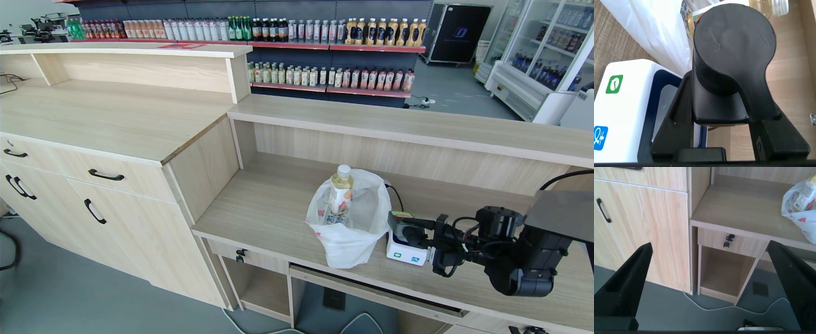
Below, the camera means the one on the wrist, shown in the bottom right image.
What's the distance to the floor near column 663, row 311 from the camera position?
Roughly 94.2 centimetres.

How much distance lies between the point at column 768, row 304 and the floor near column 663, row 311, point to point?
Best guess: 68.2 centimetres.

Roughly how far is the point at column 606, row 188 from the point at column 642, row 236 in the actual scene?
23.0 centimetres

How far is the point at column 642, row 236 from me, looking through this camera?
It's about 67.8 centimetres away.

